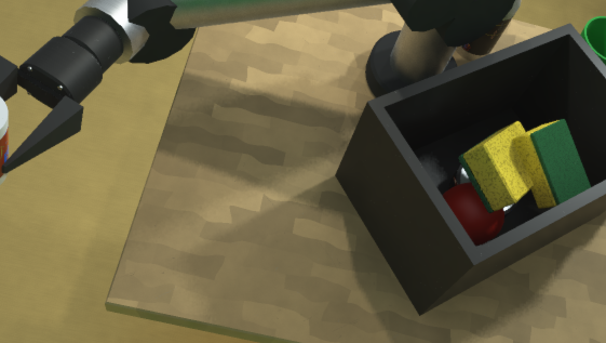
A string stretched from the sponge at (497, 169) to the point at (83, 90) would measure 43.5 centimeters.
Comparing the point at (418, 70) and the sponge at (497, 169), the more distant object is the point at (418, 70).
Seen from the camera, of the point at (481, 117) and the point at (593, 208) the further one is the point at (481, 117).
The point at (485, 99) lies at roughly 86.4 centimeters from the camera.
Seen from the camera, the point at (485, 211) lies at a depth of 76.0 centimeters.
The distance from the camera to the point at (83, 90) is 69.7 centimeters.
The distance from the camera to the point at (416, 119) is 80.0 centimeters.
